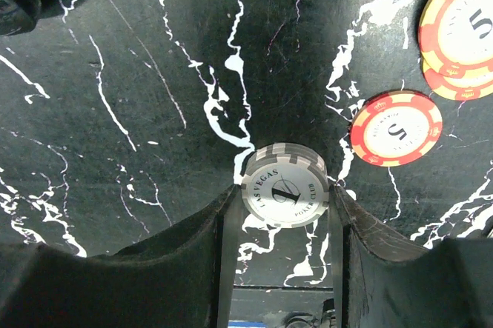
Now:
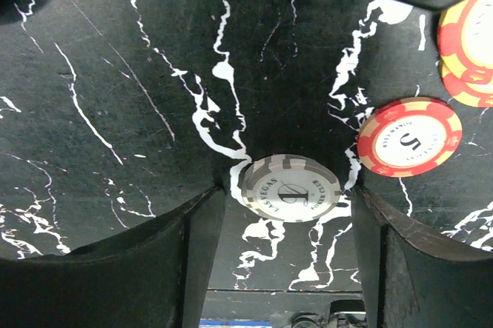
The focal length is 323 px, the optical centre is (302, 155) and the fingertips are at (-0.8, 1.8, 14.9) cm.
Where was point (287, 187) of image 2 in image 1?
[283, 183]
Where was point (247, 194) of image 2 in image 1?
[244, 180]
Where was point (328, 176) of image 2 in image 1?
[319, 175]
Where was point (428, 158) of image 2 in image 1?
[414, 148]
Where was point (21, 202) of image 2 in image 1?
[36, 188]
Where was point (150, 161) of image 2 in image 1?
[162, 148]
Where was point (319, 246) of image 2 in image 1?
[314, 238]
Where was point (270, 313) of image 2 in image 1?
[264, 313]
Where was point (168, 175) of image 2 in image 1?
[177, 162]
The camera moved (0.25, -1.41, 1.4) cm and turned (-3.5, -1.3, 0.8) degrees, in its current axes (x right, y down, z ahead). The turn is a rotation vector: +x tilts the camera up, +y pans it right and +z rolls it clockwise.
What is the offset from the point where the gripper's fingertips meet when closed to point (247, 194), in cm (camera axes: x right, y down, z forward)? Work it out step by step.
In image 1: (244, 180)
Lens distortion: small
With the camera's turn undone = (244, 180) rotated by (3.5, 1.3, -0.8) degrees = (252, 161)
Parallax in y = 161 - 194 = -33 px
Pixels from centre = 161 - 155 = 6 px
Depth = (focal length * move down - pixels from centre * move ahead) / parallax = (323 * (-1.41) - 6 * 1.4) / (-33) = (-455.43 - 8.4) / (-33) = -463.83 / (-33) = 14.1 cm
Right of the camera = (x - centre x) * depth / focal length = (247 - 302) * 14.1 / 323 = -2.4 cm
Down from the camera = (y - centre y) * depth / focal length = (194 - 155) * 14.1 / 323 = 1.7 cm
From the fingertips = (right, down, depth) - fingertips = (-2.4, 1.7, 14.1) - (-0.8, 1.8, 14.9) = (-1.6, -0.1, -0.8) cm
Between the fingers? yes
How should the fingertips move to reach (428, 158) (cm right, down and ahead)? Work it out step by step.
In image 1: (414, 148)
Lens distortion: small
With the camera's turn undone = (414, 148) rotated by (3.5, 1.3, -0.8) degrees = (422, 126)
Parallax in y = 126 - 158 = -32 px
Pixels from centre = 126 - 155 = -29 px
Depth = (focal length * move down - pixels from centre * move ahead) / parallax = (323 * (-1.41) - (-29) * 1.4) / (-32) = (-455.43 - (-40.6)) / (-32) = -414.83 / (-32) = 13.0 cm
Right of the camera = (x - centre x) * depth / focal length = (428 - 302) * 13.0 / 323 = 5.1 cm
Down from the camera = (y - centre y) * depth / focal length = (158 - 155) * 13.0 / 323 = 0.1 cm
From the fingertips = (right, down, depth) - fingertips = (5.1, 0.1, 13.0) - (-0.8, 1.8, 14.9) = (5.9, -1.7, -1.9) cm
Between the fingers? no
